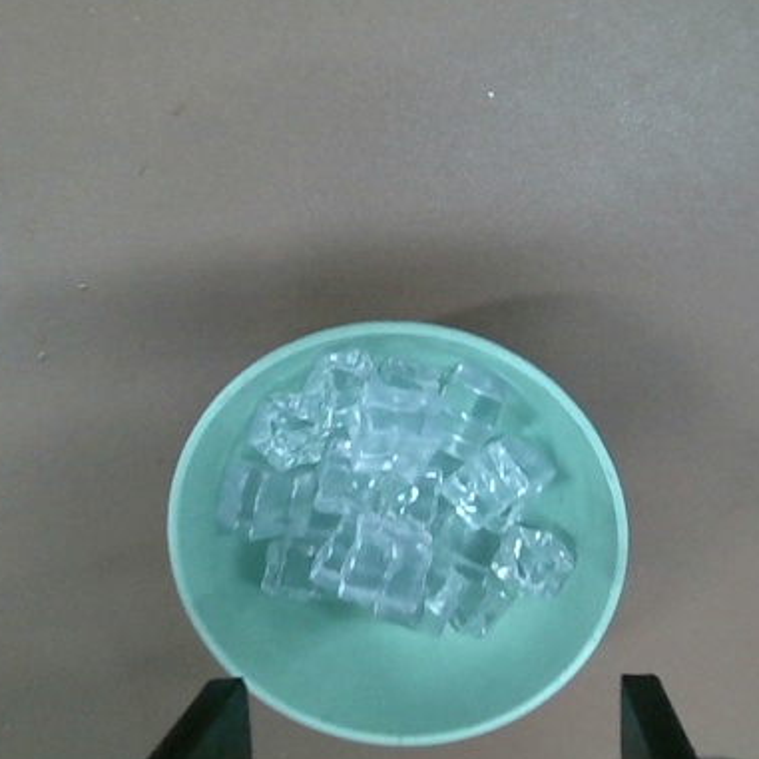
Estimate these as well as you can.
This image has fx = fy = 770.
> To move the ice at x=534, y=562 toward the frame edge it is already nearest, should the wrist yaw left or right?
left
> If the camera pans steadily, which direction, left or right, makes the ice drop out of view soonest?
left
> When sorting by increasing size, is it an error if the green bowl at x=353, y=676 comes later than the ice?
no
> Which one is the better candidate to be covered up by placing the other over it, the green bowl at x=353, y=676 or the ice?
the ice
